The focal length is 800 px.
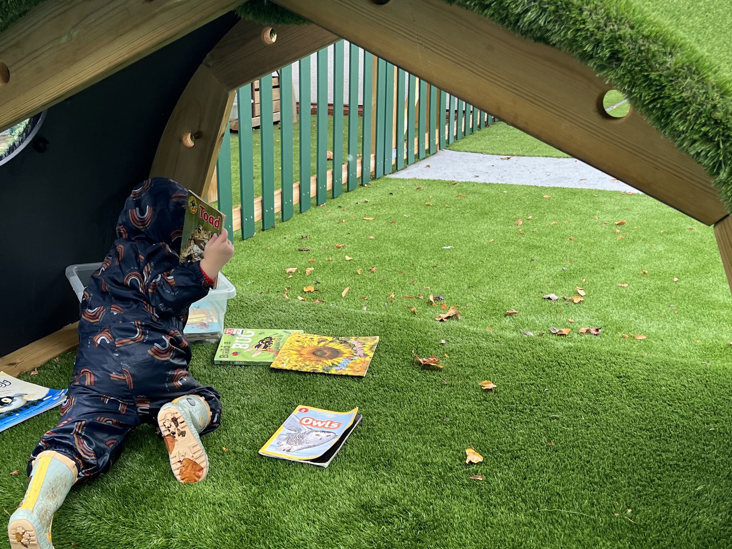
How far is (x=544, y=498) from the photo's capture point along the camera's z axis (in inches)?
95.2

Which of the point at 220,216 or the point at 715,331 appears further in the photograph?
the point at 715,331

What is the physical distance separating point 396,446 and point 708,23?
1.55 meters

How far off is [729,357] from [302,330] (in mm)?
1827

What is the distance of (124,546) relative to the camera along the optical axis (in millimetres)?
2139

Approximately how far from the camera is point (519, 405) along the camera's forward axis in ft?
9.80

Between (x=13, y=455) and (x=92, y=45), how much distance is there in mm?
1373

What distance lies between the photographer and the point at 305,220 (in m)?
5.75

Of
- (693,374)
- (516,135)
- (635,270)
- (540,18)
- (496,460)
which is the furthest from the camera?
(516,135)

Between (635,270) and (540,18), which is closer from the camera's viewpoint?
(540,18)

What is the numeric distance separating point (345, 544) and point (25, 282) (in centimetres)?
183

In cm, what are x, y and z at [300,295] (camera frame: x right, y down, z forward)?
(-34, 11, 418)

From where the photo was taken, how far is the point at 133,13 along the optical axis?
196 cm

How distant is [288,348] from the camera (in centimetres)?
343

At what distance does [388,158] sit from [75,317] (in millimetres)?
4246

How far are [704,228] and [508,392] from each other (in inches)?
121

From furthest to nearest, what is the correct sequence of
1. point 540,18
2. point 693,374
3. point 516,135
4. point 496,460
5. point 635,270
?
1. point 516,135
2. point 635,270
3. point 693,374
4. point 496,460
5. point 540,18

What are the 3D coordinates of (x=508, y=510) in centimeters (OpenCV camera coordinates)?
(42, 69, 235)

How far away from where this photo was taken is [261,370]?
3.27 m

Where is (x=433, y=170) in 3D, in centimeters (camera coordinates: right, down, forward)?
(61, -96, 755)

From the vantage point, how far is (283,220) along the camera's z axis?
5.73 metres

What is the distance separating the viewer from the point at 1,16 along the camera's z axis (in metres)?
1.97

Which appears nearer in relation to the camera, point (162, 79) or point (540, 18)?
point (540, 18)
